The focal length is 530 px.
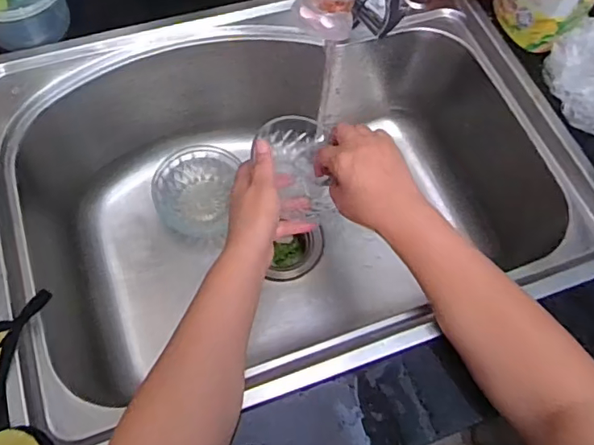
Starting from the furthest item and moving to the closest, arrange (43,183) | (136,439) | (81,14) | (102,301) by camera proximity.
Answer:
(81,14) → (102,301) → (43,183) → (136,439)

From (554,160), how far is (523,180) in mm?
51

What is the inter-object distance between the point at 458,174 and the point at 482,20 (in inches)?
7.71

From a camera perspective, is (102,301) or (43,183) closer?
(43,183)

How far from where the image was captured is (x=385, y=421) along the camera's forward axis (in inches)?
17.50

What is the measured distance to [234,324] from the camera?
42.2 cm

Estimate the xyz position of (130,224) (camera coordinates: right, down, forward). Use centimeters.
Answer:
(-21.6, 0.3, 68.2)

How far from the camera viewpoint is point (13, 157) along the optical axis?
51.4cm

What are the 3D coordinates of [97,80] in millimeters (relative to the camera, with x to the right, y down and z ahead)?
(-225, -160, 585)

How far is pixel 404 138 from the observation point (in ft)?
2.39

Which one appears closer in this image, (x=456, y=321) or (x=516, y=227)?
(x=456, y=321)

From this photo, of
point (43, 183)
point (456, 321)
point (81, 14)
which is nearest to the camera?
point (456, 321)

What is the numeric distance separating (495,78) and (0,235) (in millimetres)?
536

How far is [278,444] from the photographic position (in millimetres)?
429

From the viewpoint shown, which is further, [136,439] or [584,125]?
[584,125]

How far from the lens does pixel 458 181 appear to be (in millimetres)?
725

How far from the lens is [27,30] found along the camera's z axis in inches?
22.09

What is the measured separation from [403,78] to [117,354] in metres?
0.49

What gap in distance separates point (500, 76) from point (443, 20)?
0.10 metres

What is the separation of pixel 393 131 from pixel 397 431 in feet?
1.37

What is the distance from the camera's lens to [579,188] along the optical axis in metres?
0.55

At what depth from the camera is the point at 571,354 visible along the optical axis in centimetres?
41.3

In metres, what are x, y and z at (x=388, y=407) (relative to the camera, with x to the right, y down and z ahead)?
(0.074, 0.152, 0.447)
